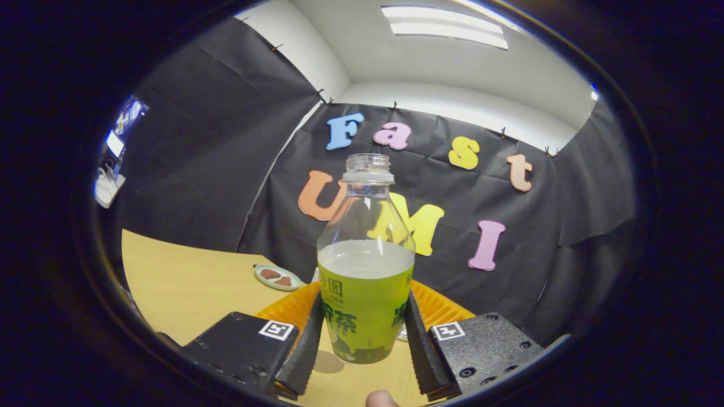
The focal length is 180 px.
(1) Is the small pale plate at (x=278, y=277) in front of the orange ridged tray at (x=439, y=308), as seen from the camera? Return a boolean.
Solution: False
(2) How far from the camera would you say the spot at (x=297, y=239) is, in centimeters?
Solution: About 88.4 centimeters
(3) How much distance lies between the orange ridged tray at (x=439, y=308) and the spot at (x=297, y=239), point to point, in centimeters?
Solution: About 90.0 centimeters
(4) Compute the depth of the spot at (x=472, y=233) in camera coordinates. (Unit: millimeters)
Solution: About 761 millimeters
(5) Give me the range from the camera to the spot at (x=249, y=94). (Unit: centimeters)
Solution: About 71.7 centimeters
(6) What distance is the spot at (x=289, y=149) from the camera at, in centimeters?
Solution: About 110.4 centimeters
